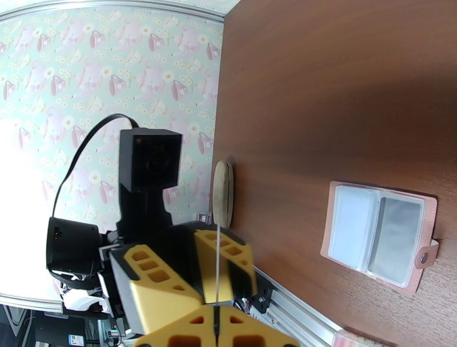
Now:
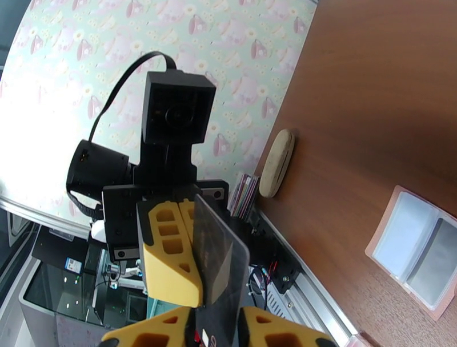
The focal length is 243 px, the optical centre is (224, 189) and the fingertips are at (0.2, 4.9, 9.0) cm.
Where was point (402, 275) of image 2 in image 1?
[362, 264]
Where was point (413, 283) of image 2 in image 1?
[376, 268]
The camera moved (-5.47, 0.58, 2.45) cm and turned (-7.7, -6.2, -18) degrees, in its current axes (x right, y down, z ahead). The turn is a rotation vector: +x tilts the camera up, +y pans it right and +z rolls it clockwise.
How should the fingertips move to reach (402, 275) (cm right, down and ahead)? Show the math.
Match in image 1: (362, 264)
Lens distortion: too large to triangulate
Depth ≈ 20.9 cm
Right of the camera ≈ 21.3 cm
Down from the camera ≈ 10.2 cm
Offset = (right, down, depth) - fingertips = (21.3, 10.2, 20.9) - (0.2, 4.9, 9.0) = (21.1, 5.3, 11.9) cm
Between the fingers? no
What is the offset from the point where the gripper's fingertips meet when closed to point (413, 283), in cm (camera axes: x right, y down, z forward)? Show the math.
Match in image 1: (376, 268)
Lens distortion: too large to triangulate
Depth ≈ 18.9 cm
Right of the camera ≈ 21.9 cm
Down from the camera ≈ 10.8 cm
Offset = (right, down, depth) - fingertips = (21.9, 10.8, 18.9) - (0.2, 4.9, 9.0) = (21.7, 5.9, 9.9) cm
Between the fingers? no
